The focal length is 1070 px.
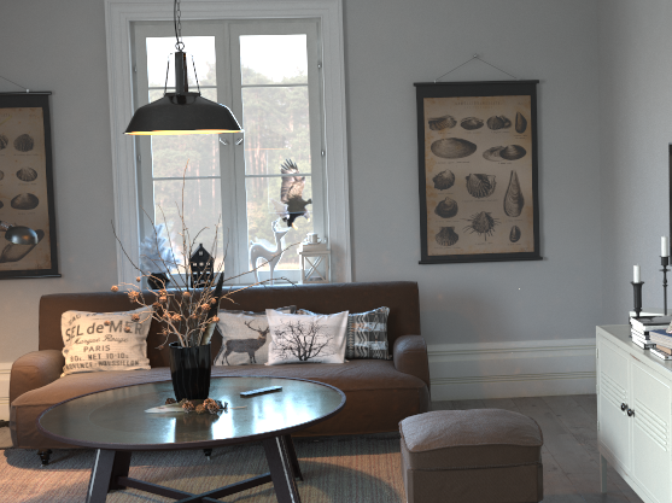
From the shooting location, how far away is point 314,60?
22.0ft

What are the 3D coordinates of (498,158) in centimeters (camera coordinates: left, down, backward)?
(-102, -58, -665)

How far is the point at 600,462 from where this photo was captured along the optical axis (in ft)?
15.6

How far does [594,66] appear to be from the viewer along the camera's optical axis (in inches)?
261

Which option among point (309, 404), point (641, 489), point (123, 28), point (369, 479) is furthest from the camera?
point (123, 28)

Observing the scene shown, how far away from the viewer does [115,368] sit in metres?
5.93

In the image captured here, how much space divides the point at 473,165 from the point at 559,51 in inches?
35.7

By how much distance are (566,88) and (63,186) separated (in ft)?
10.4

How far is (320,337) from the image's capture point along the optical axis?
19.1 ft

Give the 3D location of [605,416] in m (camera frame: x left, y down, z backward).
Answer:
(-1.17, 0.72, -4.60)

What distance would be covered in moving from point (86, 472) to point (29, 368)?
2.03 feet

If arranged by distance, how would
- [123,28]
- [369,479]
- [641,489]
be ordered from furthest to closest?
1. [123,28]
2. [369,479]
3. [641,489]

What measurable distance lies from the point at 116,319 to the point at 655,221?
9.73 feet

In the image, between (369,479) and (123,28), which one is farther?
(123,28)

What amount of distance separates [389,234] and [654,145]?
189 centimetres

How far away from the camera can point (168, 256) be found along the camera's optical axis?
6684mm

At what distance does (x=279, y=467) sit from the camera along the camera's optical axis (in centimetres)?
435

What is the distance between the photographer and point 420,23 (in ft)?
21.8

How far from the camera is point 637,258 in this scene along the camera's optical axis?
19.3ft

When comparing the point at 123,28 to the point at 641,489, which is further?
the point at 123,28

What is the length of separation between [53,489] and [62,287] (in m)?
1.85

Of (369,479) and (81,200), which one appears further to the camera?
(81,200)

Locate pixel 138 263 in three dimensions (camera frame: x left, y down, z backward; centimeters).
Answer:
(122, 7, -675)
